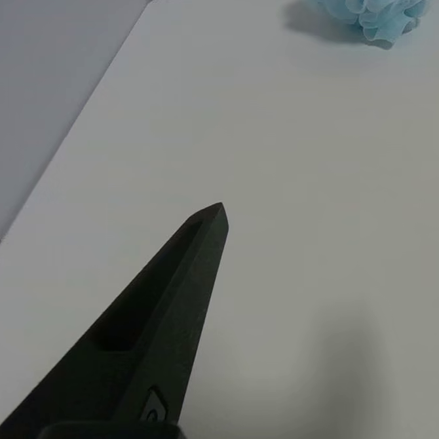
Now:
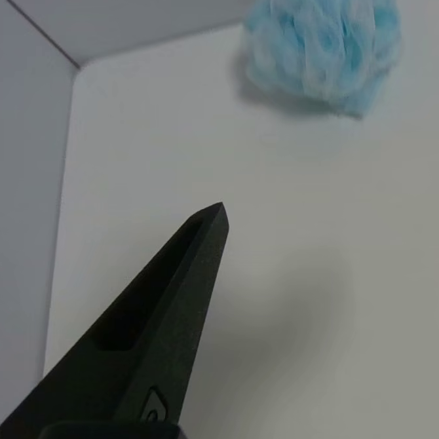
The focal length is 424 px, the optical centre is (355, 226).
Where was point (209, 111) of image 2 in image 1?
[257, 34]
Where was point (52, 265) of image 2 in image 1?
[83, 113]
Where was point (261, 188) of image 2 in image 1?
[288, 82]
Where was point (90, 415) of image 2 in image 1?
on the gripper
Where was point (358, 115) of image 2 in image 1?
[389, 44]
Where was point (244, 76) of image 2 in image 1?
[293, 17]
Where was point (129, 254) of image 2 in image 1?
[156, 112]
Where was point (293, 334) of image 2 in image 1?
[292, 178]
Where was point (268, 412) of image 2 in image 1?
[251, 232]
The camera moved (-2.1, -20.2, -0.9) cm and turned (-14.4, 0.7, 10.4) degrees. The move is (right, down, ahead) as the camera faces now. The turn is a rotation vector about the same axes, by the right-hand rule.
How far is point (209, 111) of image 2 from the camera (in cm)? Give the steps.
In image 1: (257, 34)
Lens distortion: small
Without the rotation = (257, 34) rotated by (14.4, -0.7, -10.4) degrees = (186, -88)
Parallax in y = -88 - 111 = -199 px
Pixels from centre = -88 - 226 = -314 px
Depth = (focal length * move down - pixels from centre * move ahead) / parallax = (424 * (-20.2) - (-314) * (-0.9)) / (-199) = (-8564.8 - 282.6) / (-199) = -8847.4 / (-199) = 44.5 cm
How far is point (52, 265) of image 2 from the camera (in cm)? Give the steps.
In image 1: (83, 113)
Lens distortion: small
Without the rotation = (83, 113) rotated by (14.4, -0.7, -10.4) degrees = (23, 47)
Parallax in y = 47 - 265 = -218 px
Pixels from centre = 47 - 226 = -179 px
Depth = (focal length * move down - pixels from centre * move ahead) / parallax = (424 * (-20.2) - (-179) * (-0.9)) / (-218) = (-8564.8 - 161.1) / (-218) = -8725.9 / (-218) = 40.0 cm
